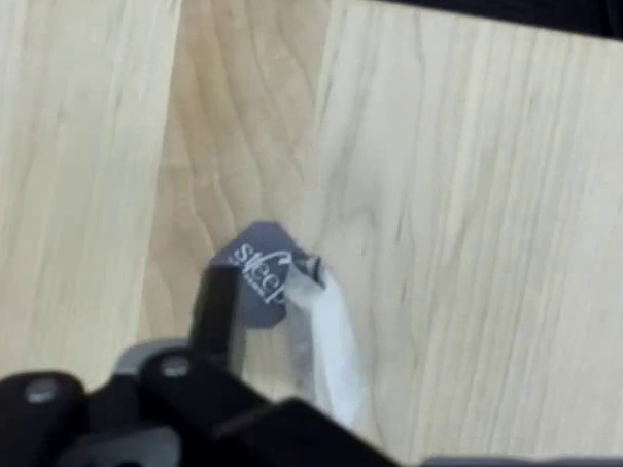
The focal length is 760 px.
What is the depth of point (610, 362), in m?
0.239
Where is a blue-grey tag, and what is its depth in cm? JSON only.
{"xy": [260, 253], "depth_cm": 22.5}
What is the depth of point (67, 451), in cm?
9.8
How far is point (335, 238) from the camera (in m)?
0.228
